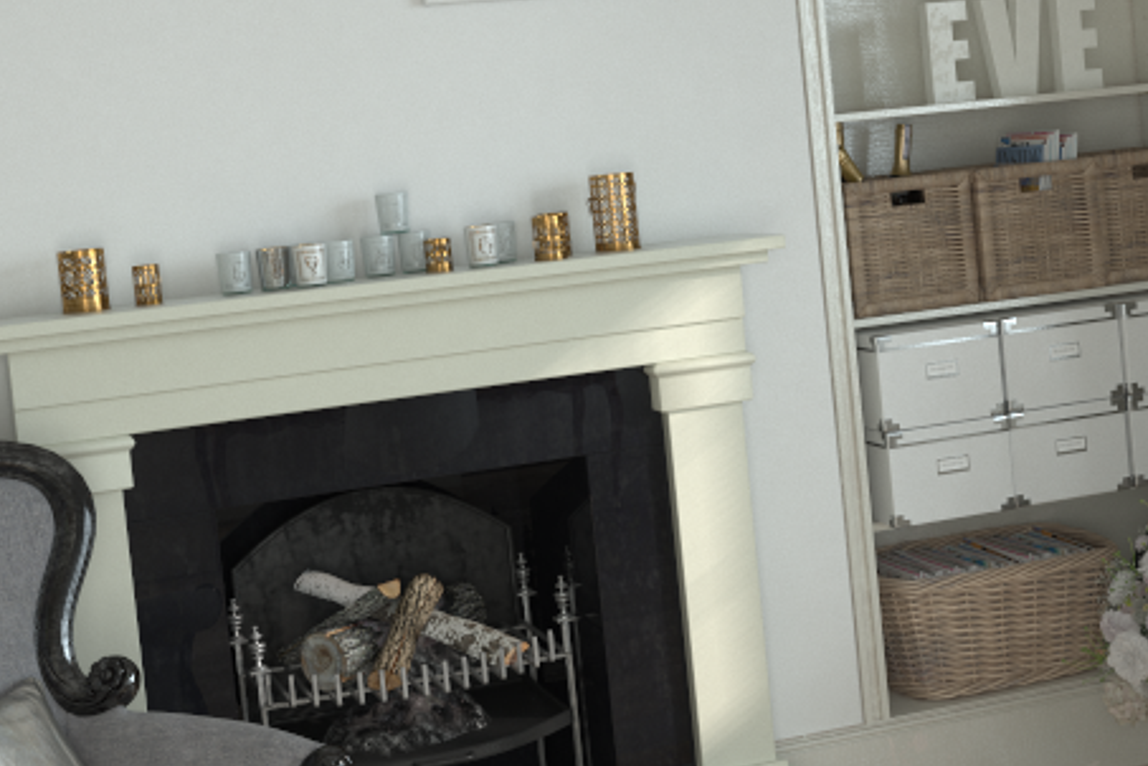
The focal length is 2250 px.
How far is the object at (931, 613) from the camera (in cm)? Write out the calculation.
Opposite edges: (925, 541), (928, 690)
True size ≈ 31.1 cm
Size in the image = √((928 − 925)² + (690 − 541)²) = 149 px
Distance from the camera = focal length × true size / size in the image = 2250 × 31.1 / 149 = 469.6 cm
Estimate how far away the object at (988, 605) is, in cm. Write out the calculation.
Opposite edges: (983, 534), (983, 674)
True size ≈ 29.2 cm
Size in the image = 674 − 534 = 140 px
Distance from the camera = focal length × true size / size in the image = 2250 × 29.2 / 140 = 469.3 cm
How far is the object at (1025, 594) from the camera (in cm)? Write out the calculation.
Opposite edges: (1017, 529), (1017, 655)
True size ≈ 26.5 cm
Size in the image = 655 − 529 = 126 px
Distance from the camera = focal length × true size / size in the image = 2250 × 26.5 / 126 = 473.2 cm
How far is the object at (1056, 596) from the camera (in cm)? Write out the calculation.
Opposite edges: (1071, 531), (1071, 667)
True size ≈ 28.9 cm
Size in the image = 667 − 531 = 136 px
Distance from the camera = focal length × true size / size in the image = 2250 × 28.9 / 136 = 478.1 cm
